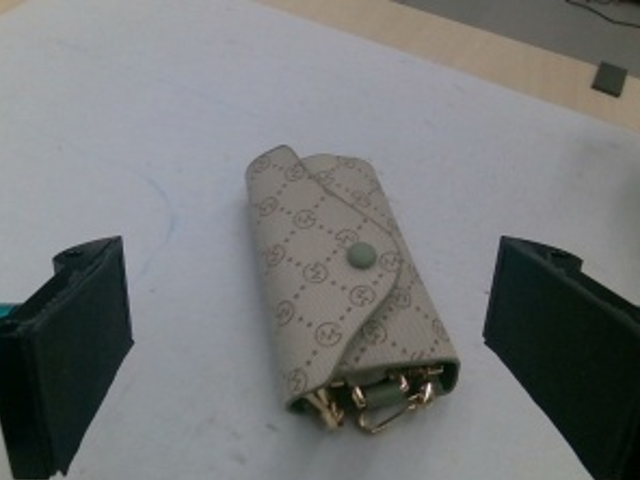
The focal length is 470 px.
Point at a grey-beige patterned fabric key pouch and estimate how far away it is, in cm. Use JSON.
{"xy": [368, 362], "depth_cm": 14.8}
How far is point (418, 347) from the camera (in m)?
0.153
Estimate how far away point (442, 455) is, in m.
0.158
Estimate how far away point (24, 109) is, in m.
0.248
